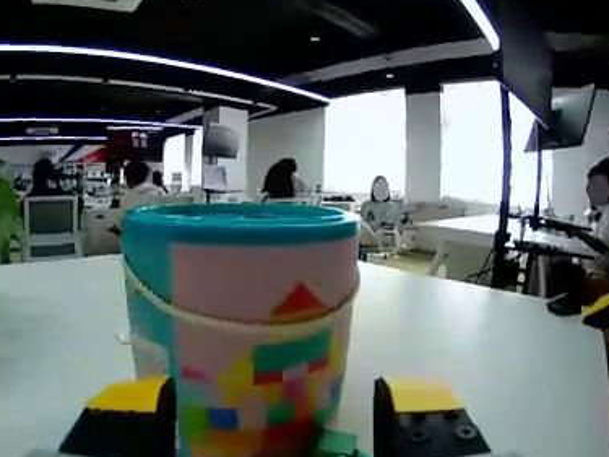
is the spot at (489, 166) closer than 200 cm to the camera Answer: Nope.
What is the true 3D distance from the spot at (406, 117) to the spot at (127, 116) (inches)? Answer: Approx. 192.8 in.
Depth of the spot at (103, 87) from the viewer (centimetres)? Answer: Approx. 449.5 cm.
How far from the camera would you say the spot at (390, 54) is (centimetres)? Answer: Approx. 417.0 cm.
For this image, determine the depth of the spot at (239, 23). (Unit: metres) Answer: Approx. 3.256 m.
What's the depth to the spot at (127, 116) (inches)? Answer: Approx. 216.3 in.
